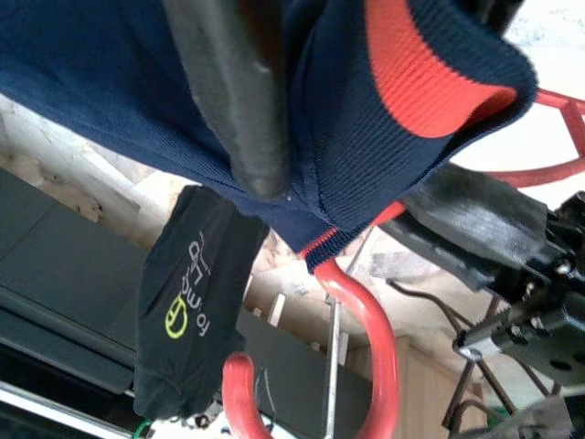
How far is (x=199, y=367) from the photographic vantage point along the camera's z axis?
747 millimetres

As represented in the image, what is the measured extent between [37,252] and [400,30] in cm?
121.4

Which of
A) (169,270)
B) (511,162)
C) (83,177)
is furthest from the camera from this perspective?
(83,177)

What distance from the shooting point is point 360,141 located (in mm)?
68

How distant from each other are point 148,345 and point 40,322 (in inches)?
26.80

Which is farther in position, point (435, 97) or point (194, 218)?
point (194, 218)

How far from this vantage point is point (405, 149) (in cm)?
6.6

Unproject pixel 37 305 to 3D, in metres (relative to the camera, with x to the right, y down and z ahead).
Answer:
(-0.692, 0.214, 0.981)

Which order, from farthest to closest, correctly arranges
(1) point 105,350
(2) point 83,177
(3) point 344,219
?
(2) point 83,177, (1) point 105,350, (3) point 344,219

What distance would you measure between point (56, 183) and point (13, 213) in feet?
1.085

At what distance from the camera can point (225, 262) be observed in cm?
80.5

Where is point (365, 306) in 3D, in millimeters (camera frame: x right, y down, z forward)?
(23, 25, 115)

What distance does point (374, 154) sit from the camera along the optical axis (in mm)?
68

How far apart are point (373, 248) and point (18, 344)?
1100mm

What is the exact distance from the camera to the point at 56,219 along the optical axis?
3.541 feet

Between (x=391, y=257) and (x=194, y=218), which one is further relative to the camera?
(x=391, y=257)

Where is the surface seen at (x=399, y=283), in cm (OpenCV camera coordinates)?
(39.0, 20.5, 131.4)

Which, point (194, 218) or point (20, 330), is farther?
point (20, 330)

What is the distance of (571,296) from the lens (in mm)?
152

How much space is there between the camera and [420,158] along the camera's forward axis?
0.219 feet

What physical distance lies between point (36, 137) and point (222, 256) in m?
0.893

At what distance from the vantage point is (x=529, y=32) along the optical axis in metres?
0.720

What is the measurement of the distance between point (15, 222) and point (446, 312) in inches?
50.36
